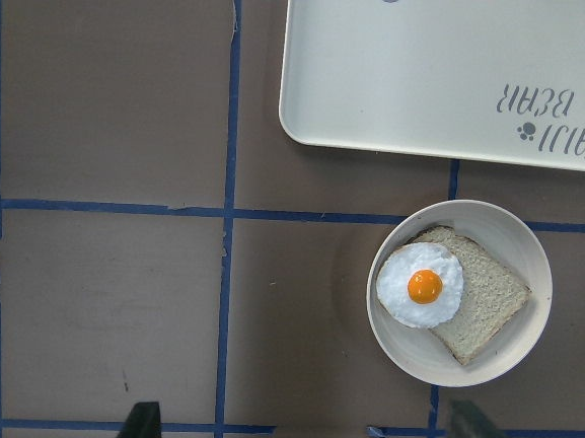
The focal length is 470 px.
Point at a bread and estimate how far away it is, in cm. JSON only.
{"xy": [496, 293], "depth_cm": 50.1}
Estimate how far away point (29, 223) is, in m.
0.494
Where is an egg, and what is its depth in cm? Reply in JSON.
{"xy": [419, 284], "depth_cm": 48.2}
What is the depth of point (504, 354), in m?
0.510
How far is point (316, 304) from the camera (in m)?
0.514
